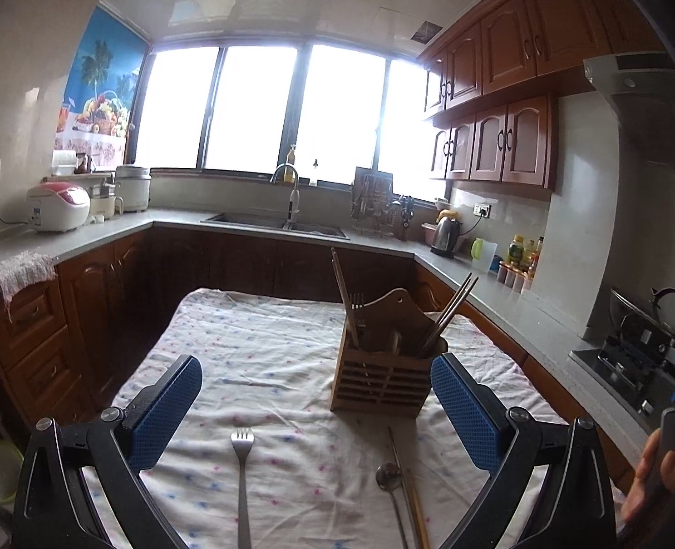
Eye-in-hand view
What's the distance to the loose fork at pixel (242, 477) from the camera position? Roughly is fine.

24 cm.

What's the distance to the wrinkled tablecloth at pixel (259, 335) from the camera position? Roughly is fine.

55 cm.

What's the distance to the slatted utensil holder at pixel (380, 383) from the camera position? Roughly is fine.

37 cm.

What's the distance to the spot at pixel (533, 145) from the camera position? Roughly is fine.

89 cm.

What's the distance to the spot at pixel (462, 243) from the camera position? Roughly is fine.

182 cm.

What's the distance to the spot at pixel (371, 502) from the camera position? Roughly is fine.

24 cm.

